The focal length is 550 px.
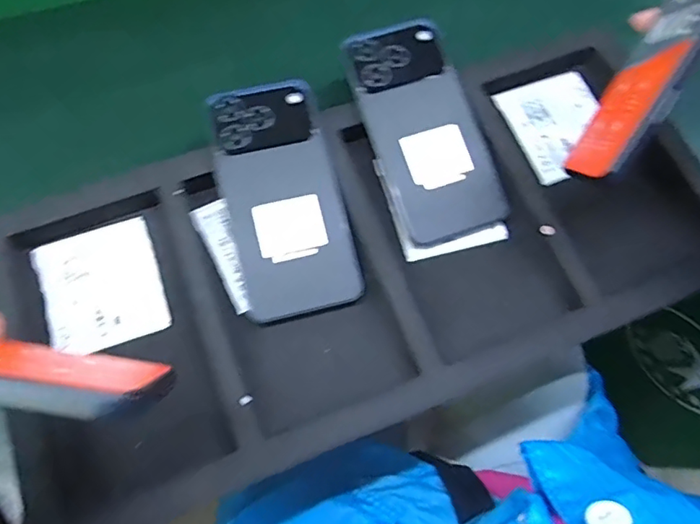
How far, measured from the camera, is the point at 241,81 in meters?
0.45

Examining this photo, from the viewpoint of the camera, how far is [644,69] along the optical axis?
0.31 meters

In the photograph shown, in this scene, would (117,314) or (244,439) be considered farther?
(117,314)

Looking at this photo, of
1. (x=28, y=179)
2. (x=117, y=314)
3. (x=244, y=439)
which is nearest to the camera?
(x=244, y=439)

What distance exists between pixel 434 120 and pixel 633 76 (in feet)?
0.41

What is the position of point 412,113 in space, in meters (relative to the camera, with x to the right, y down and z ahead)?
(0.045, -0.106, 0.392)

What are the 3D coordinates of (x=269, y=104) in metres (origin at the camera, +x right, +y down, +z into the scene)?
(-0.056, -0.110, 0.380)

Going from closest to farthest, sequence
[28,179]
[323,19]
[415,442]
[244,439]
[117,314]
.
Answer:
[244,439], [117,314], [28,179], [323,19], [415,442]

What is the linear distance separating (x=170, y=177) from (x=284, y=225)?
0.284 ft

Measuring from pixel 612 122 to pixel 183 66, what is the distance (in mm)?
325

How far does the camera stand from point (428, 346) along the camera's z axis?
1.123 feet

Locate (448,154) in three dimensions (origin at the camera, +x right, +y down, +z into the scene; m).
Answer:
(0.070, -0.076, 0.389)

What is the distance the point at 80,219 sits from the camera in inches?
14.46

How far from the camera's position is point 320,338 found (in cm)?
35.5

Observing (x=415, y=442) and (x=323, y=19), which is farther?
(x=415, y=442)

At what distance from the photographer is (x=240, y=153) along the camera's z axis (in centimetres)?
37.1

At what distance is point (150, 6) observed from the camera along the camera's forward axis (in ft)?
1.46

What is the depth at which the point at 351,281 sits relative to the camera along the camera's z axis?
0.36m

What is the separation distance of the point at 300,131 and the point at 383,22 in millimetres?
168

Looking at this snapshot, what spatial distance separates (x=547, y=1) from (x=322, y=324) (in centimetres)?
36.0

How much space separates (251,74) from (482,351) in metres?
0.29

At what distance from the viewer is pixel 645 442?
1.16 metres

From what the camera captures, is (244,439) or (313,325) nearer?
(244,439)
